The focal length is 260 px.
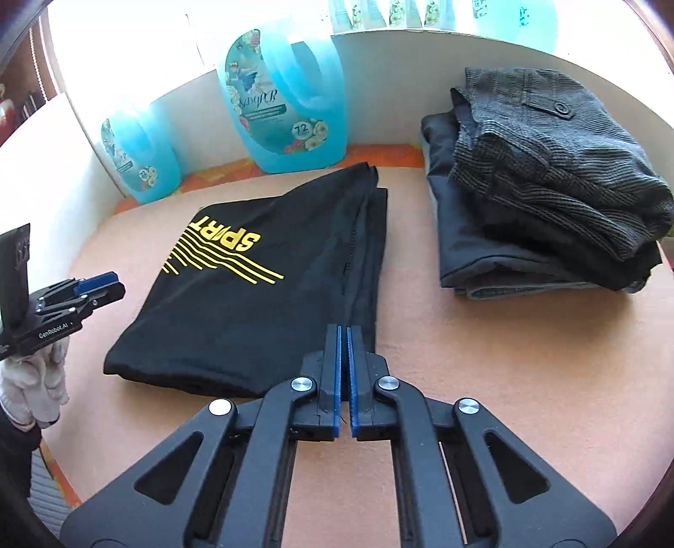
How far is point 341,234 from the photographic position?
8.44 inches

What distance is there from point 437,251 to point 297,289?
12.4cm

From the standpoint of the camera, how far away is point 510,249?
0.142m

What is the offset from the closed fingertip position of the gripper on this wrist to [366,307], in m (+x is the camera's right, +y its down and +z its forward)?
(0.018, -0.008, 0.046)

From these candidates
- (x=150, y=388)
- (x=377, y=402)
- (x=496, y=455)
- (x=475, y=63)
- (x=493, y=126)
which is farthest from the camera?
(x=475, y=63)

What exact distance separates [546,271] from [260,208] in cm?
27.3

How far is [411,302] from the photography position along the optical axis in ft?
0.631

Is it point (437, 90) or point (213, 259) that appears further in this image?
point (437, 90)

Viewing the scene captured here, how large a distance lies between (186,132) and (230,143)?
0.323ft

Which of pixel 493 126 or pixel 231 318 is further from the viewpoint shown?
pixel 231 318

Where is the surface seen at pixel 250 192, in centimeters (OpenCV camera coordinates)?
(-12.0, -10.2, 33.4)

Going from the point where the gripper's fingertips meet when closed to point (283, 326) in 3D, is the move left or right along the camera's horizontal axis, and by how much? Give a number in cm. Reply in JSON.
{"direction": "left", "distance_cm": 4.0}

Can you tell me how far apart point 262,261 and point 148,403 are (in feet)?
0.580

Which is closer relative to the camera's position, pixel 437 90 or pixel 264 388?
pixel 264 388

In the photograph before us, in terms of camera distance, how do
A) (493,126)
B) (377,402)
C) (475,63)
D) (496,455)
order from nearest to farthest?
(496,455) → (377,402) → (493,126) → (475,63)

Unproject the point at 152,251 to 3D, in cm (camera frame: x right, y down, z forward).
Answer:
(-26.9, -2.3, 30.6)

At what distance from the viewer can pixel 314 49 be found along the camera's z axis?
0.223 meters

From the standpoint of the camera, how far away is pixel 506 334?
16.0 centimetres

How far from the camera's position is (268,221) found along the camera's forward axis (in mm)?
251

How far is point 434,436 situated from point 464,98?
0.302 metres

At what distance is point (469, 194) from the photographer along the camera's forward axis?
168 millimetres

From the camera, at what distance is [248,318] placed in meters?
0.191

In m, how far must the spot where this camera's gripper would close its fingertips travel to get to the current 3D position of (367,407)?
0.063

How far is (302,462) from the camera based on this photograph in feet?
0.433

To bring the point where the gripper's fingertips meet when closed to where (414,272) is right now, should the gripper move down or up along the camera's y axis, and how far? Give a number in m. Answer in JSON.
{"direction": "up", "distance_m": 0.031}

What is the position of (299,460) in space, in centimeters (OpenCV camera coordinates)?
(-2.5, 12.6, 13.3)

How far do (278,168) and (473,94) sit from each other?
10.92 inches
